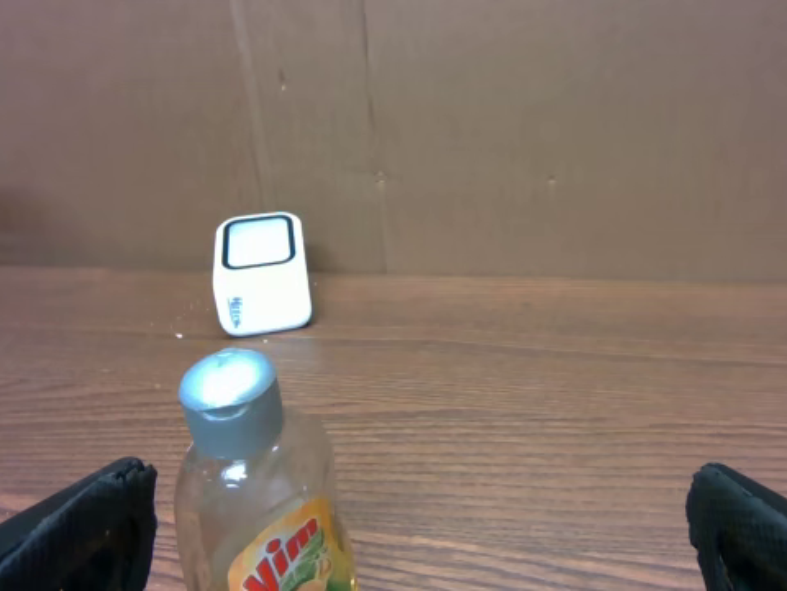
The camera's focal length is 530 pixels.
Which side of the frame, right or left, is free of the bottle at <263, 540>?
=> Right
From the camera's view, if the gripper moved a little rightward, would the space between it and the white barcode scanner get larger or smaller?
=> Larger
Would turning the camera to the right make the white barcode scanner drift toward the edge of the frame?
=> Yes
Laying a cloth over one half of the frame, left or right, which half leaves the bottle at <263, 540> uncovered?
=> Right
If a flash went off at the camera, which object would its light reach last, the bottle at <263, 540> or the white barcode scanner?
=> The white barcode scanner
